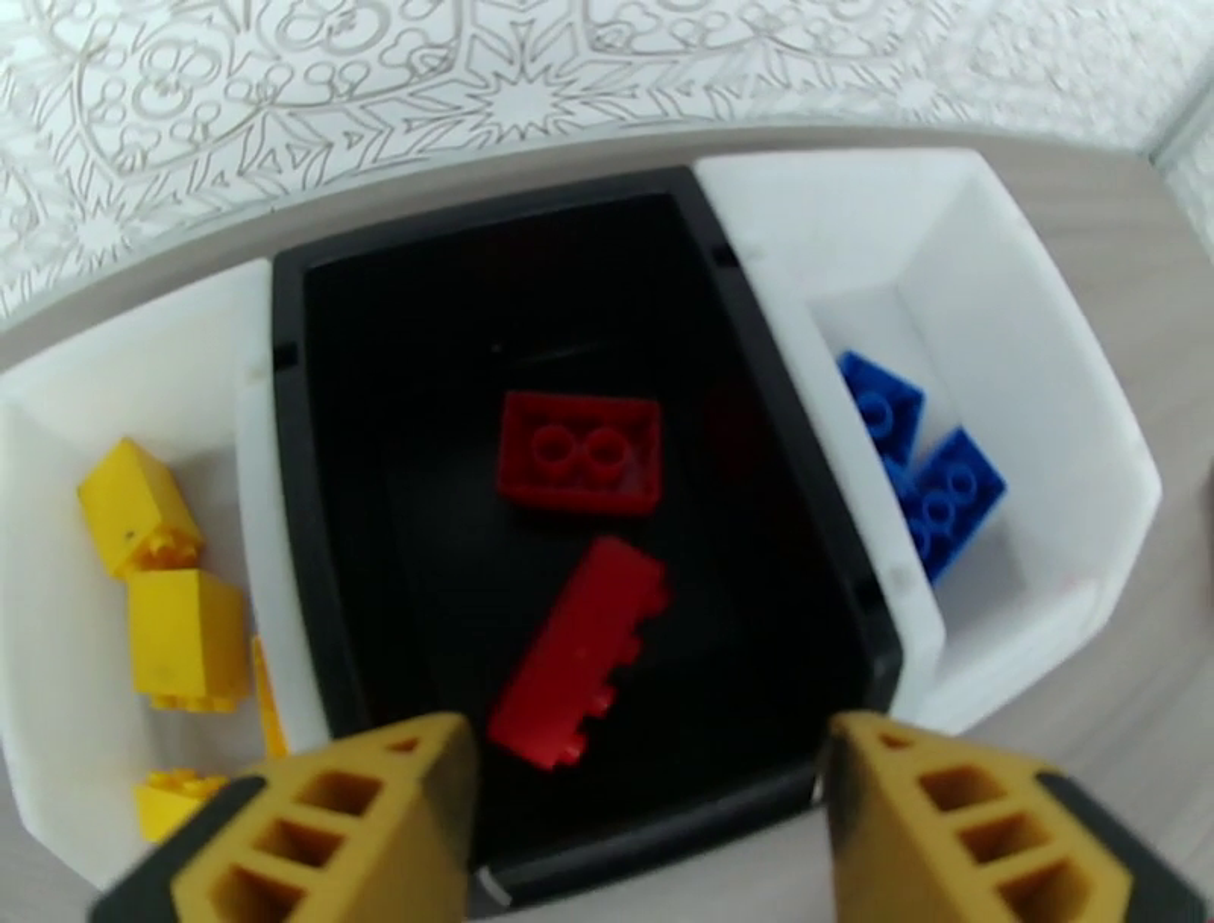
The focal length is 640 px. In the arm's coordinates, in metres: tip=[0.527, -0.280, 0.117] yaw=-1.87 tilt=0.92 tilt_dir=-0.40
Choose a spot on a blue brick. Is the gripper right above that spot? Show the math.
Blue brick: pixel (891, 401)
Where the gripper would land: (598, 732)
Gap right in the picture ≈ 0.088 m
Gap up in the picture ≈ 0.098 m
Picture right, in the arm's axes = (cos(yaw), sin(yaw)) = (cos(-1.87), sin(-1.87)) = (-0.295, -0.956)
Picture up, in the arm's axes = (-sin(yaw), cos(yaw)) = (0.956, -0.295)
Move = gap right · picture right + gap up · picture up = 0.088 · (-0.295, -0.956) + 0.098 · (0.956, -0.295) = (0.068, -0.113) m
New position = tip + move = (0.527, -0.280) + (0.068, -0.113) = (0.595, -0.393) m
Length of the move = √(0.068² + (-0.113)²) = 0.132 m
Lined up (within 0.02 m)? 0.132 ≥ 0.02, so no
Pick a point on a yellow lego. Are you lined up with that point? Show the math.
Yellow lego: pixel (137, 513)
Where the gripper would land: (598, 732)
Gap right in the picture ≈ -0.157 m
Gap up in the picture ≈ 0.049 m
Picture right, in the arm's axes = (cos(yaw), sin(yaw)) = (cos(-1.87), sin(-1.87)) = (-0.295, -0.956)
Picture up, in the arm's axes = (-sin(yaw), cos(yaw)) = (0.956, -0.295)
Move = gap right · picture right + gap up · picture up = -0.157 · (-0.295, -0.956) + 0.049 · (0.956, -0.295) = (0.093, 0.136) m
New position = tip + move = (0.527, -0.280) + (0.093, 0.136) = (0.620, -0.144) m
Length of the move = √(0.093² + 0.136²) = 0.165 m
Lined up (within 0.02 m)? 0.165 ≥ 0.02, so no
